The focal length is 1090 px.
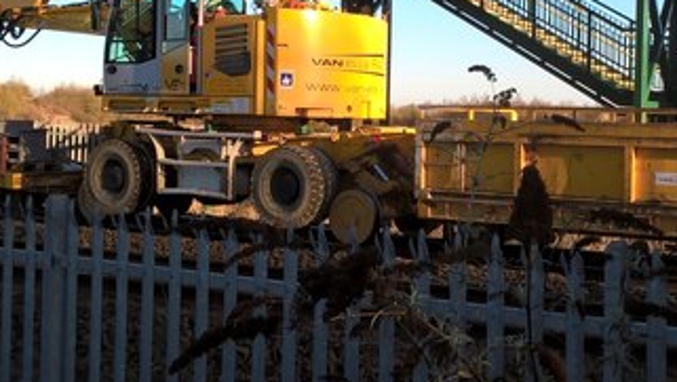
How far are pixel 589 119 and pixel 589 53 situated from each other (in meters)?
11.2

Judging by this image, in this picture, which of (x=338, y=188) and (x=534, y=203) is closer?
(x=534, y=203)

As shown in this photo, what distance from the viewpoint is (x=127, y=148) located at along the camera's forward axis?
52.2ft

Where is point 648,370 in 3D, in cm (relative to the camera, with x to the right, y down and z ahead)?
(112, 65, 394)

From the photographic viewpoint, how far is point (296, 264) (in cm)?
478

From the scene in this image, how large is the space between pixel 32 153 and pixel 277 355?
45.5 ft

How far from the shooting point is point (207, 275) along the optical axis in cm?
511

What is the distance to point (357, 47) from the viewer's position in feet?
51.3

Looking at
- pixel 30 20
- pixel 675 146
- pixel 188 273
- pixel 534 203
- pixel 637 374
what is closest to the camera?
pixel 534 203

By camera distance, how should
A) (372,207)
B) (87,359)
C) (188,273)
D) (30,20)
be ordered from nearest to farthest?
(188,273), (87,359), (372,207), (30,20)

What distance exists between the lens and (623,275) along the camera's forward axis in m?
3.59

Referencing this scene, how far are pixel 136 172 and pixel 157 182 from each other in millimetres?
328

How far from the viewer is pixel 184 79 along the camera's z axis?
51.2ft

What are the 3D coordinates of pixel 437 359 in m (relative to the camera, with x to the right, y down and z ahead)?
(0.26, 0.44, 2.87)

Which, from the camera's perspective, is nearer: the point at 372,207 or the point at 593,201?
the point at 593,201

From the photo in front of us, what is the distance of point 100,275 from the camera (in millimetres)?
5495

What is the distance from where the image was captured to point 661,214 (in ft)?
35.1

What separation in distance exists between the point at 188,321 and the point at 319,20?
8909 millimetres

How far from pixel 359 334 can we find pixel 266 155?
33.8 ft

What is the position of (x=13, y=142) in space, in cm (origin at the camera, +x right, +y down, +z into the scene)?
(-546, -84, 1889)

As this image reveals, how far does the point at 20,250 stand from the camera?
232 inches

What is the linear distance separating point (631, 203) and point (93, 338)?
678 centimetres

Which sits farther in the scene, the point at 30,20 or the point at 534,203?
the point at 30,20
